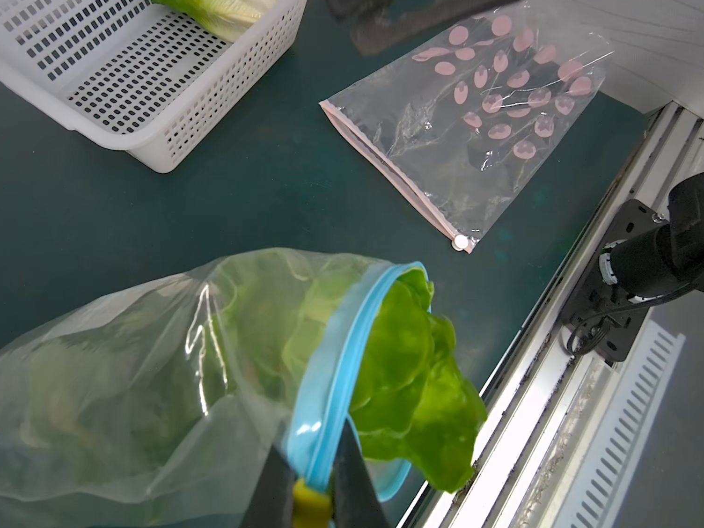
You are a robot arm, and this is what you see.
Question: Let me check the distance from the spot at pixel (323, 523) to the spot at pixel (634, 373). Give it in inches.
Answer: I'd say 17.1in.

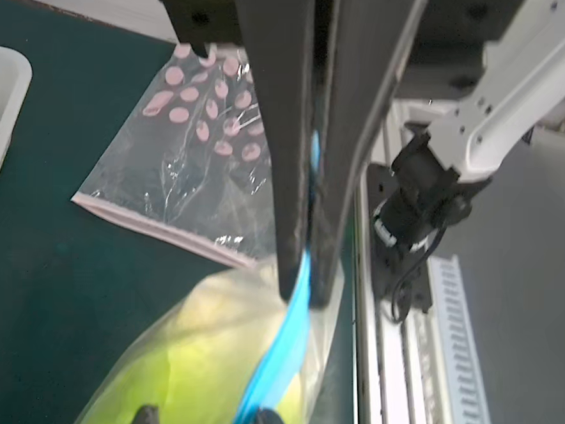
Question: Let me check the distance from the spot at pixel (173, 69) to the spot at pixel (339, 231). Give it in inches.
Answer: I'd say 22.8in.

